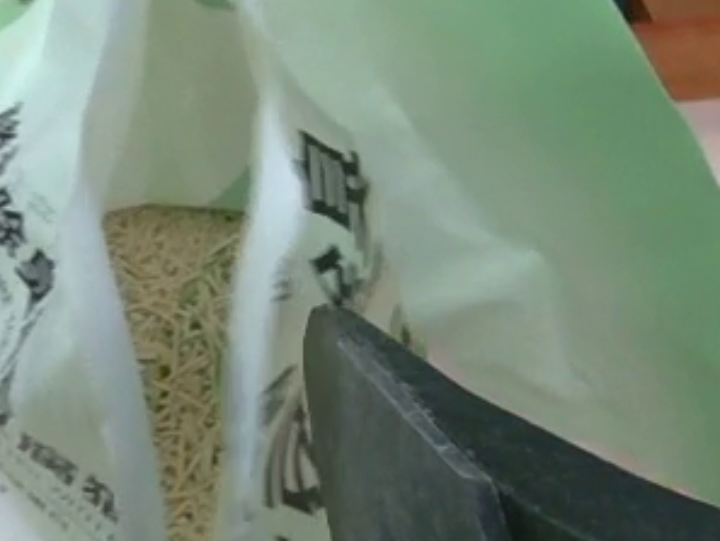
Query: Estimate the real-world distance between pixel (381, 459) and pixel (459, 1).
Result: roughly 3.0 in
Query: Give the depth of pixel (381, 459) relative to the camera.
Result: roughly 4.5 in
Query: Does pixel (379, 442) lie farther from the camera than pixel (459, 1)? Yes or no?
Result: no
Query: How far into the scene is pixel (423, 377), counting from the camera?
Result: roughly 4.7 in
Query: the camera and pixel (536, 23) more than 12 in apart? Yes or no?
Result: no
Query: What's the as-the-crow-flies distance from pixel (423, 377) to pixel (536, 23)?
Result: roughly 2.6 in
